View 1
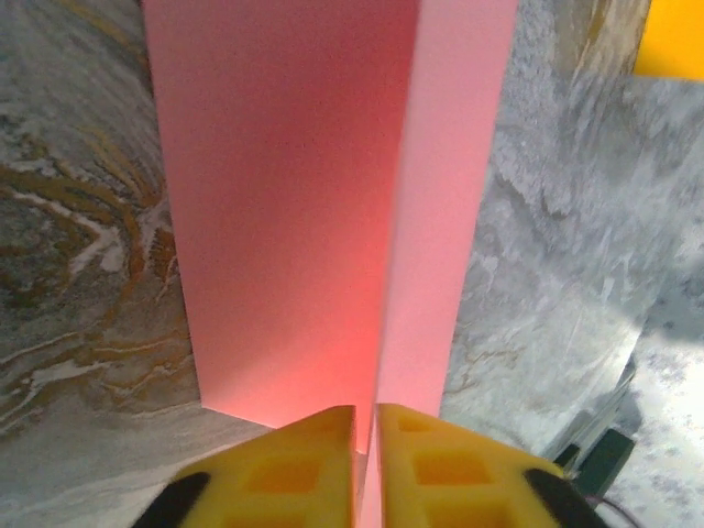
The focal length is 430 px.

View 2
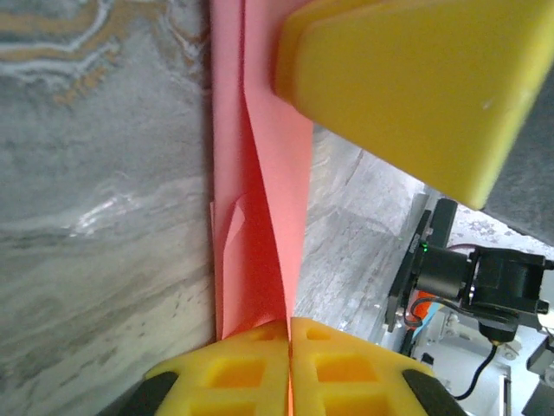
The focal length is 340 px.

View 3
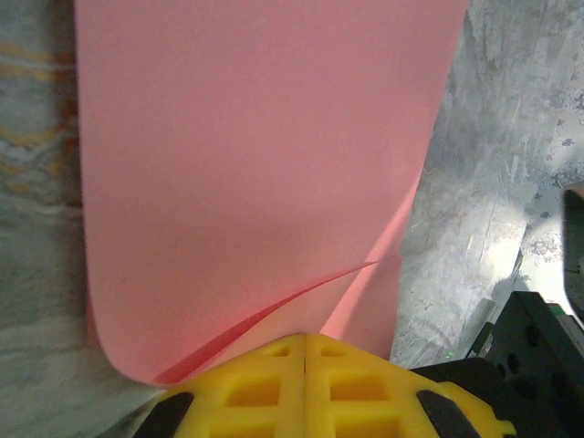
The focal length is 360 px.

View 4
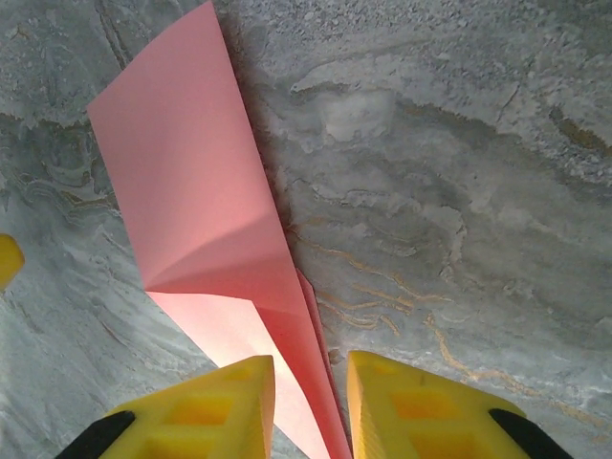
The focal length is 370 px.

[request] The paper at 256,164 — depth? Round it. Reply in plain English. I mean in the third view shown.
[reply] Estimated at 7 cm.
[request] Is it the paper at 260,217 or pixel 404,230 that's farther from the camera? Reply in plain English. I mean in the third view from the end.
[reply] Pixel 404,230 is farther.
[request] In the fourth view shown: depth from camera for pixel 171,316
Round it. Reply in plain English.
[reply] The camera is 19 cm from pixel 171,316.
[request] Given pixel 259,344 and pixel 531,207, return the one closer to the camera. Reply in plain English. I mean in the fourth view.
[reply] I'd say pixel 531,207.
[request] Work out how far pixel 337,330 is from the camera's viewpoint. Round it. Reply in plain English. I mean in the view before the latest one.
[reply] Somewhere near 11 cm.
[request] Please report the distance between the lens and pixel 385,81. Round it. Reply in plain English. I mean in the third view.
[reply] About 9 cm.
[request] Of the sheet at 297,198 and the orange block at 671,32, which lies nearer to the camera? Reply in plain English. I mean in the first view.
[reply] The sheet is closer to the camera.
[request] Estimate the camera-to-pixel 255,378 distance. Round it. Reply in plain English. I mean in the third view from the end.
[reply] Close to 7 cm.
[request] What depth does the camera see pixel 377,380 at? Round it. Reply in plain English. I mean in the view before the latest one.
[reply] That's 7 cm.
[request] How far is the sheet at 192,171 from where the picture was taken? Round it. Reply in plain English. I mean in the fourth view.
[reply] 16 cm from the camera.
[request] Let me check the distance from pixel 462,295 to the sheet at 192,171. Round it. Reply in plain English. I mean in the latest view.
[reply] My estimate is 12 cm.
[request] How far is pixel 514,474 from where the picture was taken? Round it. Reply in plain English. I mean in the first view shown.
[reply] I'd say 6 cm.
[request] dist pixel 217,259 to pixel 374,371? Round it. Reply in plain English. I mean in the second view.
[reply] I'd say 4 cm.
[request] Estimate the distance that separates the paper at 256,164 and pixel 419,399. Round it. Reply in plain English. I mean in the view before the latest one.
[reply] Close to 5 cm.
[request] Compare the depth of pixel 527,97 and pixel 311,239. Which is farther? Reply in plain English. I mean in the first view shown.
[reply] It would be pixel 527,97.
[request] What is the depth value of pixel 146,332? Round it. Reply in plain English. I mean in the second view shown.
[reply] Estimated at 6 cm.
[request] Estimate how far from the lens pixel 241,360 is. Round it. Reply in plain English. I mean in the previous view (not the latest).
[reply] The camera is 8 cm from pixel 241,360.
